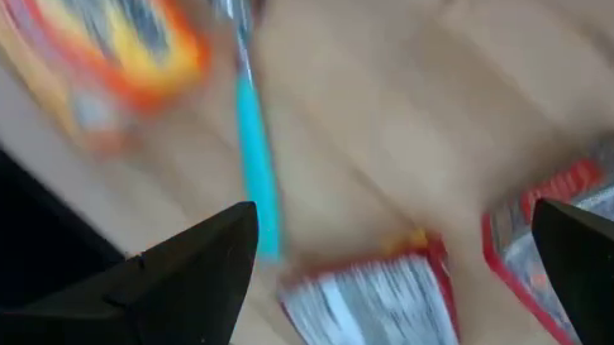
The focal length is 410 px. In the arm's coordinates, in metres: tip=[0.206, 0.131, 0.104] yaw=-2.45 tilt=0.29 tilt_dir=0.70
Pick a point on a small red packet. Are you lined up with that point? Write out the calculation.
Small red packet: at (560, 186)
Where the gripper would land: (451, 113)
Error right in the image ≈ 0.053 m
Error up in the image ≈ -0.024 m
Image right, in the arm's axes = (cos(yaw), sin(yaw)) = (cos(-2.45), sin(-2.45)) = (-0.770, -0.638)
Image up, in the arm's axes = (-sin(yaw), cos(yaw)) = (0.638, -0.770)
Move = error right * image right + error up * image up = 0.053 * (-0.770, -0.638) + (-0.024) * (0.638, -0.770) = (-0.056, -0.015) m
New position = tip + move = (0.206, 0.131) + (-0.056, -0.015) = (0.150, 0.116) m
Distance to move = sqrt((-0.056)^2 + (-0.015)^2) = 0.058 m
Lined up (within 0.02 m)? 0.058 >= 0.02, so no
